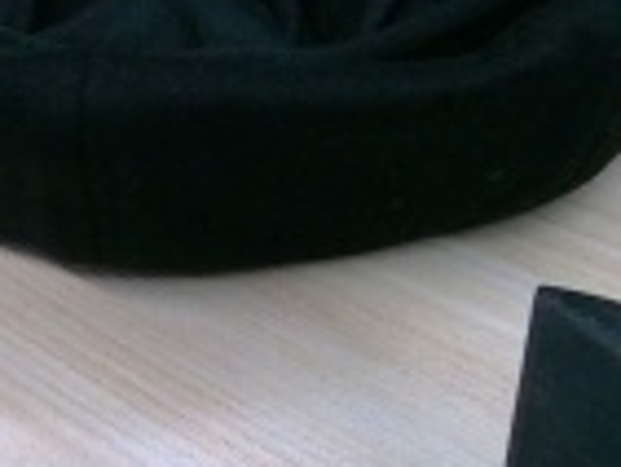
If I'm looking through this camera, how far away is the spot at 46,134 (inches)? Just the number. 6.0
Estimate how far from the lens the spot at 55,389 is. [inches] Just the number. 6.6
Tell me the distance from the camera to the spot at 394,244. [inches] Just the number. 7.6
